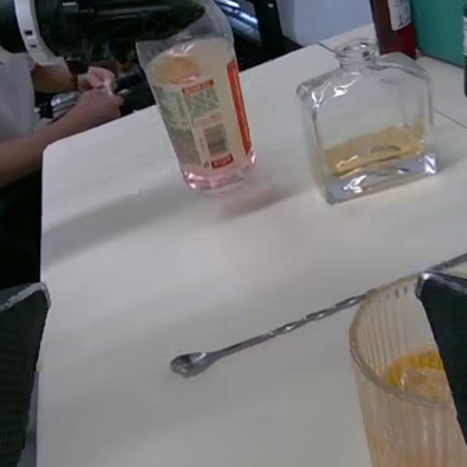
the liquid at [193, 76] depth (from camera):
16 in.
